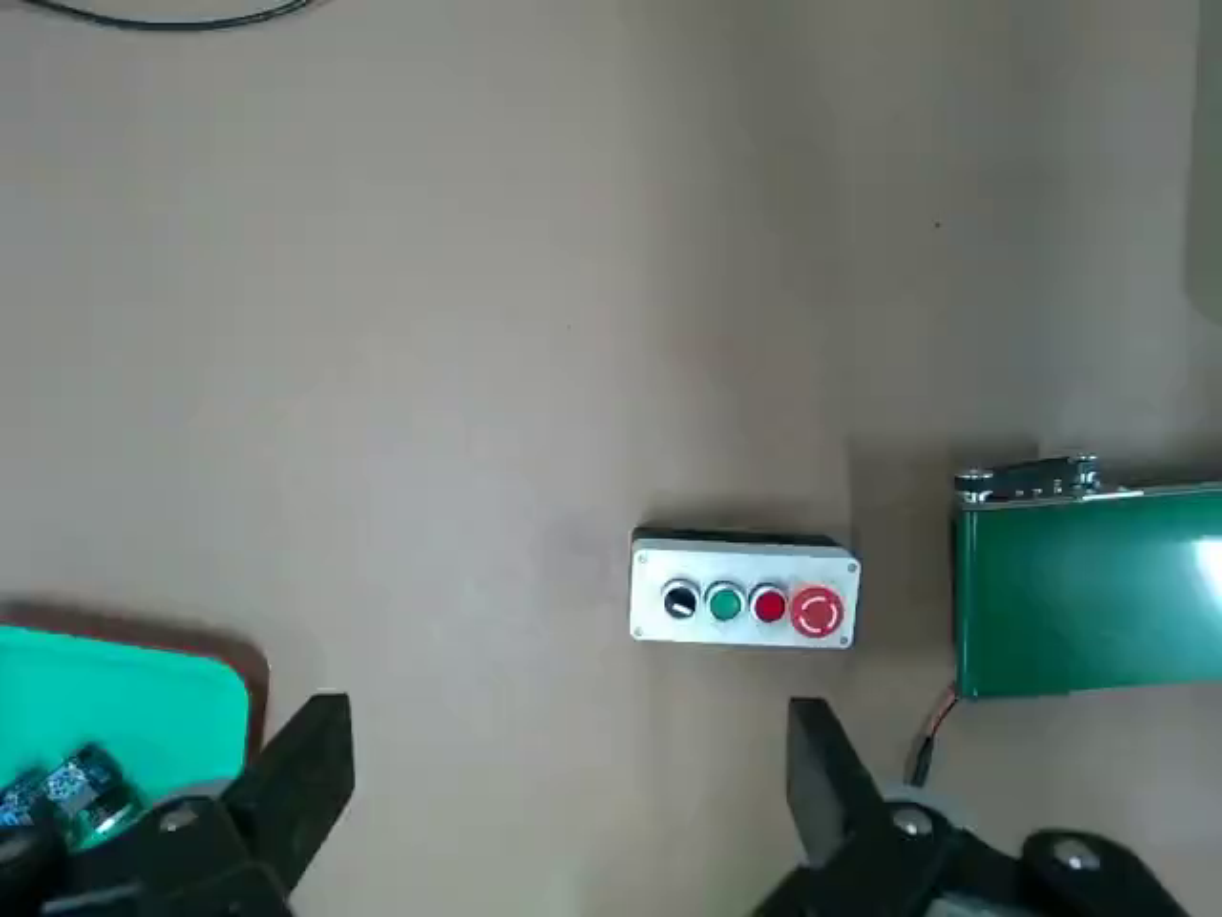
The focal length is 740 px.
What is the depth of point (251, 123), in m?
0.563
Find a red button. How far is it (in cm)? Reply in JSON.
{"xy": [816, 606], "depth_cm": 53.8}
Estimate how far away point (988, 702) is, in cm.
64.4
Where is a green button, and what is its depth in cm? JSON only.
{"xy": [722, 602], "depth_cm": 54.6}
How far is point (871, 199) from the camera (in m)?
0.575
